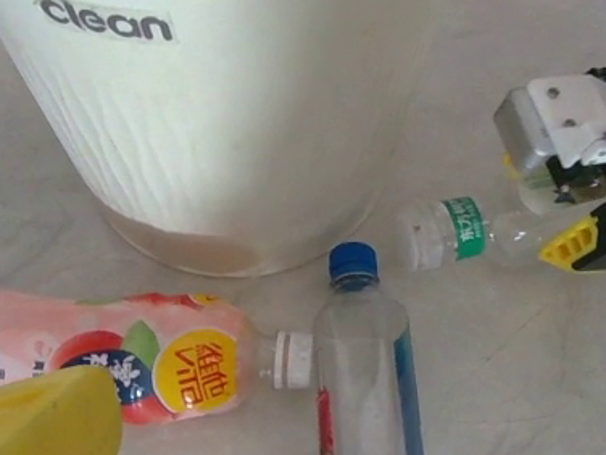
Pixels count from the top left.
Drawing a vertical divider line midway between the pink bottle at (184,355) and the blue-capped bottle at (371,433), which side of it is the blue-capped bottle at (371,433) on, right or left? Return JSON.
Answer: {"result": "right"}
Reading this photo left to right like a line of text, which comes first, the pink bottle at (184,355) or the blue-capped bottle at (371,433)? Return JSON.
Answer: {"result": "the pink bottle"}
